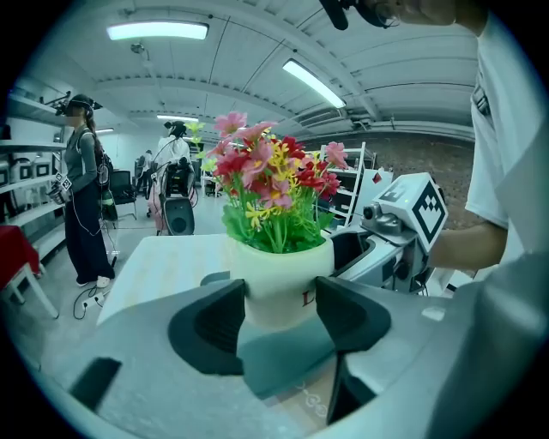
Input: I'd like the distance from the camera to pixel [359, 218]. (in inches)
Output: about 84.0 inches
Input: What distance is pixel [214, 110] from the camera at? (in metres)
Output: about 2.963 metres
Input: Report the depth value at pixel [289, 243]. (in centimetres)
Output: about 10.6 centimetres
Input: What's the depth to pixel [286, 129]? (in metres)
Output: about 3.972 metres
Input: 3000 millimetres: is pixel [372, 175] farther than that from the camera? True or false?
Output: false
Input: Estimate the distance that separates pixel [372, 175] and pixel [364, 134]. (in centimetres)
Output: about 132.2 centimetres
